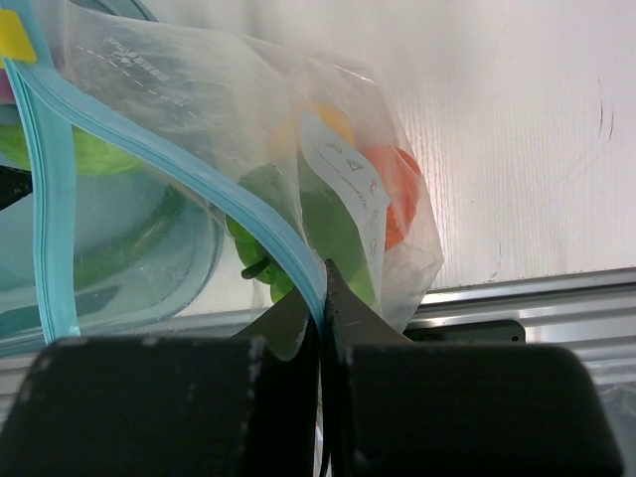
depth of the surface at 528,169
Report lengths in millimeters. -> around 344 millimeters
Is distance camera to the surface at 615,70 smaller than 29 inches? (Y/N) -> Y
